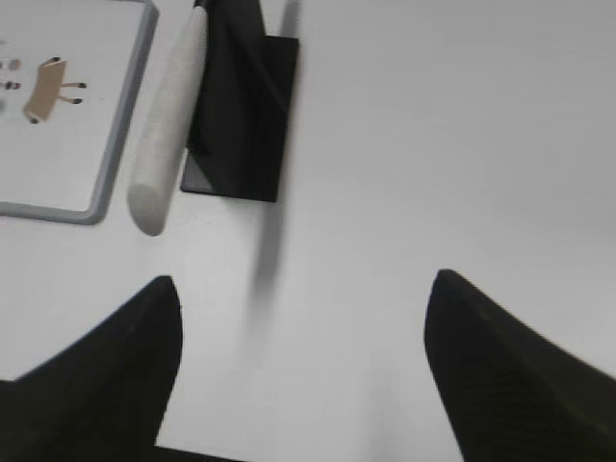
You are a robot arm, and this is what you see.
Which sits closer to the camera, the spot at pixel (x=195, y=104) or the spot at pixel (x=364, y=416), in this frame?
Of the spot at pixel (x=195, y=104) and the spot at pixel (x=364, y=416), the one in front from the camera's view is the spot at pixel (x=195, y=104).
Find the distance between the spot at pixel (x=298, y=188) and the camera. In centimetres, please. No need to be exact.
The estimated depth of the spot at pixel (x=298, y=188) from the camera is 38 cm.
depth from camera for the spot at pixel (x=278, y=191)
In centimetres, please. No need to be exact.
The camera sees the spot at pixel (x=278, y=191) at a depth of 38 cm.
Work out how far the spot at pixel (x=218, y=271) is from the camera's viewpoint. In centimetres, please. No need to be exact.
The distance between the camera and the spot at pixel (x=218, y=271) comes out to 36 cm.
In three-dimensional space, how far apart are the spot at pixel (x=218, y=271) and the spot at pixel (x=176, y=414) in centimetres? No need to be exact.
The real-world distance between the spot at pixel (x=218, y=271) and the spot at pixel (x=176, y=414) is approximately 10 cm.
